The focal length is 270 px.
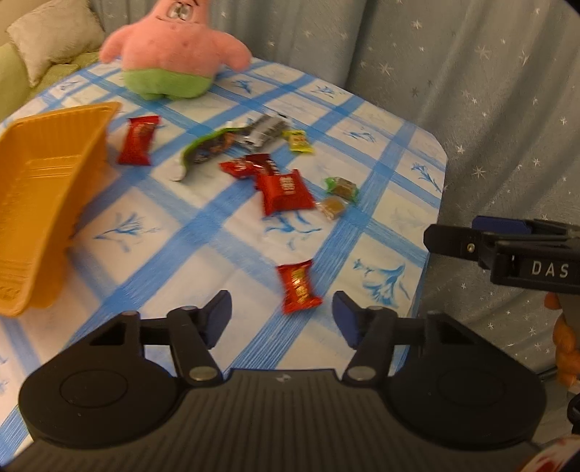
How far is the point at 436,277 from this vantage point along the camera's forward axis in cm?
78.9

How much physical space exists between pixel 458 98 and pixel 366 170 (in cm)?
32.1

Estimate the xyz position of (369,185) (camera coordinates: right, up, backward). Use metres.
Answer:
(0.109, 0.056, -0.327)

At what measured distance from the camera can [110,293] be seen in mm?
198

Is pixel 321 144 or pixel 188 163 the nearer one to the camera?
pixel 188 163

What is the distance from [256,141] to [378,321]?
273mm

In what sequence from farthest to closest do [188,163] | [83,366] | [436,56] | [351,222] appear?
[436,56] → [351,222] → [188,163] → [83,366]

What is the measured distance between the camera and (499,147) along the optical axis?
44.5cm

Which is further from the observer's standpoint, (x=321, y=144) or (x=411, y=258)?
(x=321, y=144)

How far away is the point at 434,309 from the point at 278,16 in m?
1.07

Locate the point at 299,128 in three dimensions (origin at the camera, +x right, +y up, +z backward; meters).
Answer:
(0.024, 0.150, -0.380)

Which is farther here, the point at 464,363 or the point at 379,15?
the point at 379,15

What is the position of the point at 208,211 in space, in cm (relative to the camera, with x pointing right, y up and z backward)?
(-7.5, 1.8, -26.4)

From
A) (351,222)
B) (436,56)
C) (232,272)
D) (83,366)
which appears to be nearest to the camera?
(83,366)

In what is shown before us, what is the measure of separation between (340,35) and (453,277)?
764 millimetres

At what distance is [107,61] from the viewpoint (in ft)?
1.01

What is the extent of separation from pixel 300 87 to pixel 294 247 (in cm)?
36.8

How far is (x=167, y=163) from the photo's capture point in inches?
11.60

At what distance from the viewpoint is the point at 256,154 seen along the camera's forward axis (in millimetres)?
304

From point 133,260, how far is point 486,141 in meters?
0.65

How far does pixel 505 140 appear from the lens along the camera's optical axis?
0.43 m

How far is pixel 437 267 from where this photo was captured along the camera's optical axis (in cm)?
76.6

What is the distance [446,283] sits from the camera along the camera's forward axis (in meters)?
0.78
